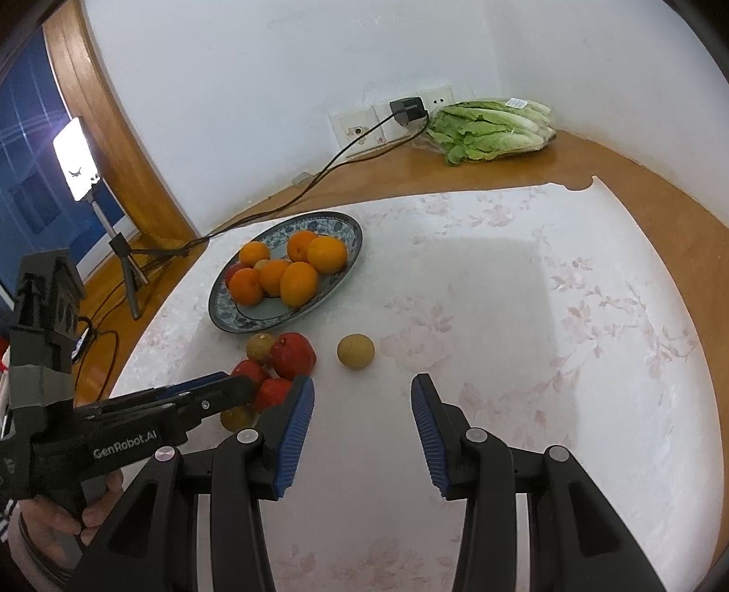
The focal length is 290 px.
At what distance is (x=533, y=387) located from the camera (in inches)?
5.49

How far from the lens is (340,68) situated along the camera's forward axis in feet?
1.32

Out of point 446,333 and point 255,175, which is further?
point 255,175

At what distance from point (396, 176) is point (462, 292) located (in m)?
0.26

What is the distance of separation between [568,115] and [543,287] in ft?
1.57

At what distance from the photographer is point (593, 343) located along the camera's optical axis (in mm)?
138

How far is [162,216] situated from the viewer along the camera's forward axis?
43.7 centimetres

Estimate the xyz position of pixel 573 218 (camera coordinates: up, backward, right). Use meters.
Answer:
(0.078, -0.217, 0.202)

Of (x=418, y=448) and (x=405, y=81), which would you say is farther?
(x=405, y=81)

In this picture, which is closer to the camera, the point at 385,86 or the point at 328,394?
the point at 328,394

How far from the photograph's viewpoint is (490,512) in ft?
0.15

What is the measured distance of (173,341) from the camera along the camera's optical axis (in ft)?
0.92

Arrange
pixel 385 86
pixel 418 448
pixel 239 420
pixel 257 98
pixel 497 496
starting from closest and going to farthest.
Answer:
pixel 497 496, pixel 418 448, pixel 239 420, pixel 257 98, pixel 385 86

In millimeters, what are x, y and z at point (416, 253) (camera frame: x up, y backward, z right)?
(38, -253, 47)

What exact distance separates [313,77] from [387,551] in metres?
0.61

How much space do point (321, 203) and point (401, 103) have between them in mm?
243

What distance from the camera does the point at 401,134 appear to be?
51.3 centimetres

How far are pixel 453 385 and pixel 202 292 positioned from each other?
1.046ft

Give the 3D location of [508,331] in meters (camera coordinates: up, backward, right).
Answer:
(-0.023, -0.171, 0.094)

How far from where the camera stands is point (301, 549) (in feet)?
0.36

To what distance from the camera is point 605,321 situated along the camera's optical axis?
143 mm

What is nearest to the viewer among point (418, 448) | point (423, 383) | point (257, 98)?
point (423, 383)

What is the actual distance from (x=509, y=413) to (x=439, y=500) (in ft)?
0.20
